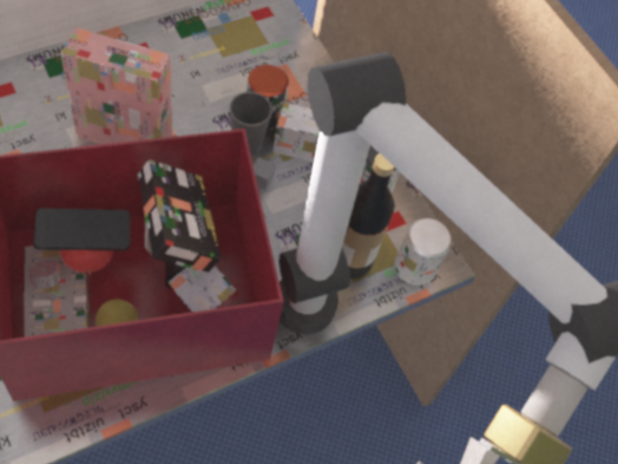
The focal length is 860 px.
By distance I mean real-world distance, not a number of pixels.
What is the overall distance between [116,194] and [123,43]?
24.7 cm

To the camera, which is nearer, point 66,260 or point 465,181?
point 465,181

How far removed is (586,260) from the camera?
8.372 ft

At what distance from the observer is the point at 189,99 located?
1.62 metres

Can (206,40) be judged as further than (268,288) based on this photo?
Yes

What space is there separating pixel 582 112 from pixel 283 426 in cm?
122.5

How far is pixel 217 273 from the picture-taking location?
1316 mm

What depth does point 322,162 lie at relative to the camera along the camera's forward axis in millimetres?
1053

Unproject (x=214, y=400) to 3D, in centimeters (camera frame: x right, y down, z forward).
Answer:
(-24.4, 43.2, 220.3)

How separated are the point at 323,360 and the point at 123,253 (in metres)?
0.97

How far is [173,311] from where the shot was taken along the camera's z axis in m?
1.40

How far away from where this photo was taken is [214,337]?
125.0 centimetres

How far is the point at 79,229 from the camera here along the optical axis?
130.7cm

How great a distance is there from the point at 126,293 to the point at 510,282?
72.5cm

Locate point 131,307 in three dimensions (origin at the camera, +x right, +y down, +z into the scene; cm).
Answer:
(-27.8, 11.8, 133.7)

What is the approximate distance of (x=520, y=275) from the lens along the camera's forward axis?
970 mm
